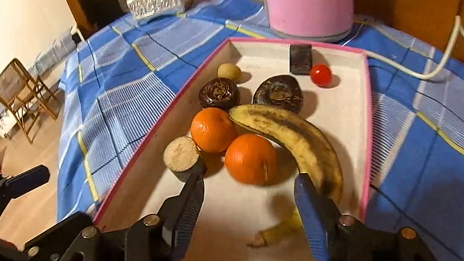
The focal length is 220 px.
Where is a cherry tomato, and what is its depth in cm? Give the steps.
Location: (321, 75)
Edges: (309, 73), (332, 77)
Size in the image = √((332 - 309)² + (77 - 73)²) = 23 px
True size ≈ 2.5 cm
Depth = focal length · true size / size in the image = 220 · 2.5 / 23 = 23.9 cm
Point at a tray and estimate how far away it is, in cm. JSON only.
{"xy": [367, 141], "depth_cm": 15.2}
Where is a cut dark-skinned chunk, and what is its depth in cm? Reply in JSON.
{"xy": [181, 155], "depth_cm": 17.5}
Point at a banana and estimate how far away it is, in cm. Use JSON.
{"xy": [289, 135], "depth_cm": 16.0}
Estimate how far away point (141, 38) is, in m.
0.440
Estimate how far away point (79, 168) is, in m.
0.213
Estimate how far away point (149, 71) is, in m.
0.338
